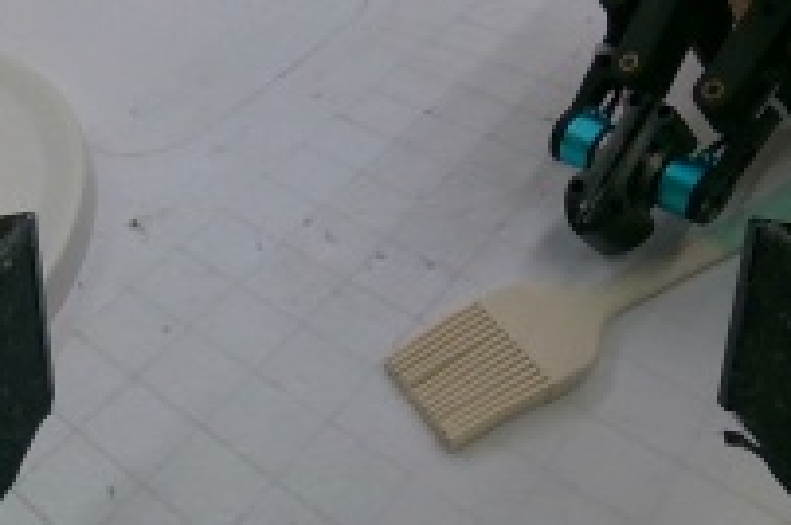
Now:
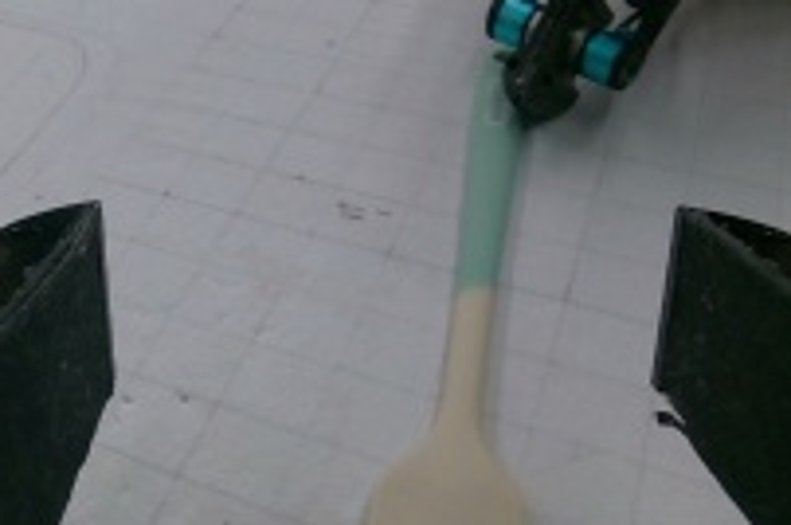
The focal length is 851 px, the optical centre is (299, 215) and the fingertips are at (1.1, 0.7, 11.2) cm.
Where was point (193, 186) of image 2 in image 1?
[454, 109]
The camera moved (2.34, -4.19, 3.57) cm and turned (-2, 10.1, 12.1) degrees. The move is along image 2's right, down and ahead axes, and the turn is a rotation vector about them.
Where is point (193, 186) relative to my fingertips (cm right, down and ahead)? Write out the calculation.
Same point in image 1: (454, 109)
Lens distortion: small
With the camera's turn undone = (454, 109) rotated by (2, -10.1, -12.1) degrees = (275, 66)
Parallax in y = 66 − 186 = -120 px
Pixels from centre = 66 − 215 = -149 px
Depth = (focal length × move down − pixels from centre × move ahead) / parallax = (851 × (-4.19) − (-149) × 3.57) / (-120) = (-3565.69 − (-531.93)) / (-120) = -3033.76 / (-120) = 25.3 cm
Right of the camera = (x − centre x) × depth / focal length = (193 − 299) × 25.3 / 851 = -3.2 cm
Down from the camera = (y − centre y) × depth / focal length = (186 − 215) × 25.3 / 851 = -0.9 cm
From the fingertips = (right, down, depth) − fingertips = (-3.2, -0.9, 25.3) − (1.1, 0.7, 11.2) = (-4.3, -1.6, 14.1) cm
If I closed now, would that point be between the fingertips? no
